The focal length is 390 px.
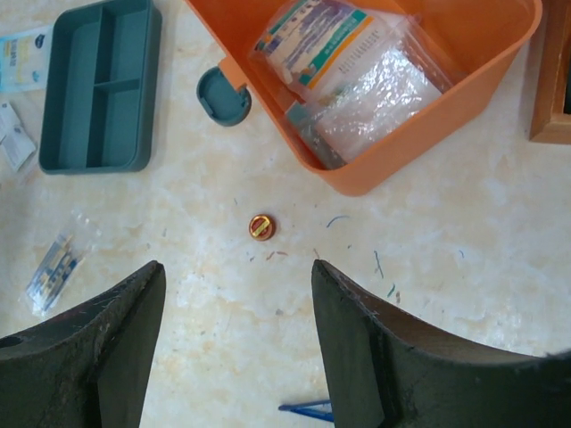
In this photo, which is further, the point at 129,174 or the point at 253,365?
the point at 129,174

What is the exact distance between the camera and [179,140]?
42.5 cm

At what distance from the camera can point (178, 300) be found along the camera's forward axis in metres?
0.402

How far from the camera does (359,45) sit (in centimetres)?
33.9

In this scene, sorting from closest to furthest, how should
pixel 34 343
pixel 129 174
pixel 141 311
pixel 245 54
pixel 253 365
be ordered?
pixel 34 343 < pixel 141 311 < pixel 253 365 < pixel 245 54 < pixel 129 174

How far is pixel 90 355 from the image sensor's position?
7.2 cm

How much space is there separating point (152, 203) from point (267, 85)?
18.2cm

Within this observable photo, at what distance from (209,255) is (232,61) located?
0.661ft

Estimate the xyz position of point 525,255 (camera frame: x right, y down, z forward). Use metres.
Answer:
(0.187, 0.033, 0.318)

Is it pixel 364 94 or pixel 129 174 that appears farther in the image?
pixel 129 174

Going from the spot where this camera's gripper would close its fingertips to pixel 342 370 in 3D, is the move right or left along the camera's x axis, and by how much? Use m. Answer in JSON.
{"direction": "right", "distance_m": 0.034}

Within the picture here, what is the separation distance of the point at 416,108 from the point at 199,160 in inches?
8.72

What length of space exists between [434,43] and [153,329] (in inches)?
13.54

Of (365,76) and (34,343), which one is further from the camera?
(365,76)

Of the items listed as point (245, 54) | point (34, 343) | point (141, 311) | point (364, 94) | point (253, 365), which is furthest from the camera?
point (245, 54)

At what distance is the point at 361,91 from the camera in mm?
326

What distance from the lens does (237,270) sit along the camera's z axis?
15.20 inches

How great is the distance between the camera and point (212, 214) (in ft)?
1.318

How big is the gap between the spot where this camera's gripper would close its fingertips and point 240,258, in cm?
24.2

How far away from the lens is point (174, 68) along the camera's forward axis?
439mm

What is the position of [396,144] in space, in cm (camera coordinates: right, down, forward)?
(7.1, -4.5, 25.8)

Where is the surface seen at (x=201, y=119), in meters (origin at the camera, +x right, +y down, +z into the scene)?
(-0.094, -0.105, 0.420)

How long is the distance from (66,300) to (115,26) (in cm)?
35.0

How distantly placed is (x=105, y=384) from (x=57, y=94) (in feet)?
1.674

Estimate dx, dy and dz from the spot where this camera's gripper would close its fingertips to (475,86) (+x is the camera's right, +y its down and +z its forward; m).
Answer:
(0.133, -0.099, 0.097)

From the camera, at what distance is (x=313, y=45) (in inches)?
14.24

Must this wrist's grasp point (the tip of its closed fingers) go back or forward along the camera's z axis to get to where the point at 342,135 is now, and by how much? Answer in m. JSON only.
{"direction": "forward", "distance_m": 0.184}
